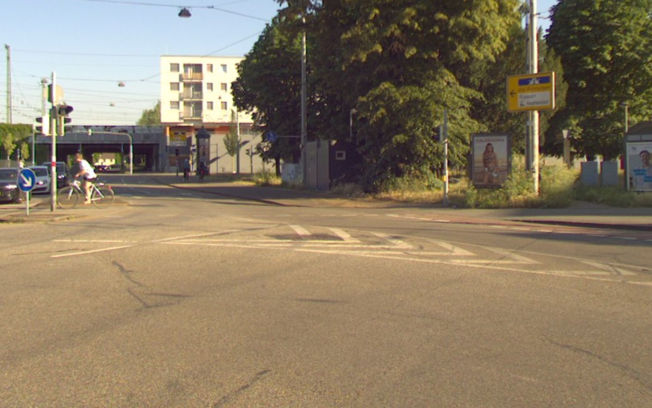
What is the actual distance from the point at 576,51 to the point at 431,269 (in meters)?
35.1

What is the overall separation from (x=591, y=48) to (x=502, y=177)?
20.5 meters

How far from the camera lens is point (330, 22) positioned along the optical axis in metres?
29.2

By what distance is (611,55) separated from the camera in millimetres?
41409

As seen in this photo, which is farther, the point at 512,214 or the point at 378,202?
the point at 378,202

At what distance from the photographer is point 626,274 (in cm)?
911

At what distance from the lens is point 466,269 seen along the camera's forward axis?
920 cm

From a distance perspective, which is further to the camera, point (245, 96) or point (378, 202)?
point (245, 96)

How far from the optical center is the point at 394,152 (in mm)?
27617

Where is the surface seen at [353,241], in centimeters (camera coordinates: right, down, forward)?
(51, 67, 1239)

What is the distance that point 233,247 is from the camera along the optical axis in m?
11.1

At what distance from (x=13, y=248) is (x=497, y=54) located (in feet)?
87.3

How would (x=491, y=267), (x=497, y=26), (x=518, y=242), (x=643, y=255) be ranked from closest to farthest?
(x=491, y=267) → (x=643, y=255) → (x=518, y=242) → (x=497, y=26)

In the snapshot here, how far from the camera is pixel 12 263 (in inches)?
364

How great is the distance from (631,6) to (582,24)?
9.55 feet

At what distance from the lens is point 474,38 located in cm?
2698

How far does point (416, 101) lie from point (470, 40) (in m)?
3.30

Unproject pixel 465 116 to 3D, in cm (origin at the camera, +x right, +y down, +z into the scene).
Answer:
(617, -378, 2964)

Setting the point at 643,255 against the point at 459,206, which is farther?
the point at 459,206

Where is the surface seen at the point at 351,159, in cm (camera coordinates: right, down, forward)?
(128, -224, 3442)

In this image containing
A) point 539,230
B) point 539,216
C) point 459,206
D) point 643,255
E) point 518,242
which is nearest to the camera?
point 643,255

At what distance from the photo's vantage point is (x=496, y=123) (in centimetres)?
3039

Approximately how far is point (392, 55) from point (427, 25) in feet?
10.6
